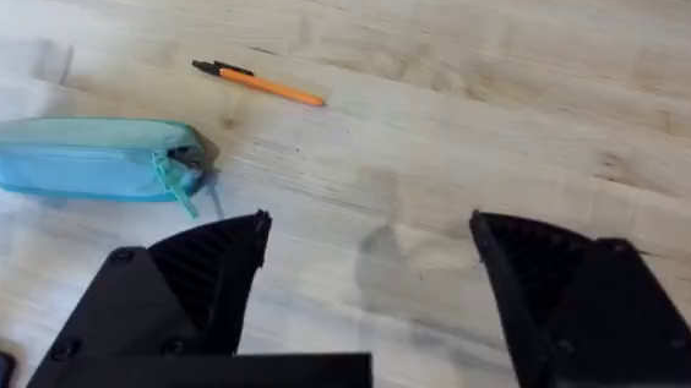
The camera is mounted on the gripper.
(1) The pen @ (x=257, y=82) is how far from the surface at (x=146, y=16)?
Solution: 15.6 centimetres or so.
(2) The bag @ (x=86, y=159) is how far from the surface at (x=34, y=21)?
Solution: 25.0 centimetres or so.
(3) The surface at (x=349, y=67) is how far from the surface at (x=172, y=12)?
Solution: 20.9 centimetres or so.
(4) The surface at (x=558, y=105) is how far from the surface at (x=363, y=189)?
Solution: 20.5 centimetres or so.
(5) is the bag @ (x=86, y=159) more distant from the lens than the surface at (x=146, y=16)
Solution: no
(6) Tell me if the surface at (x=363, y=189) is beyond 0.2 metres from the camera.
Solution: yes
